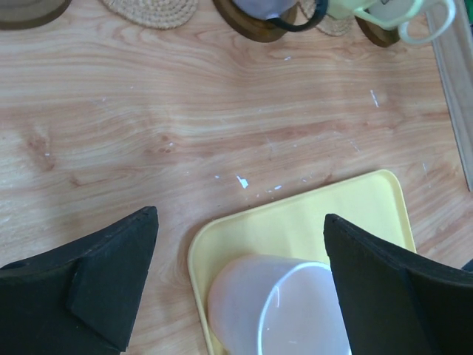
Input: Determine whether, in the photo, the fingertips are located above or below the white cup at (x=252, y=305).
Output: Above.
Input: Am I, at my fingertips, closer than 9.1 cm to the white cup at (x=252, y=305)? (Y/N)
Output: Y.
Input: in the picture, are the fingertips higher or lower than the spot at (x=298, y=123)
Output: Lower.
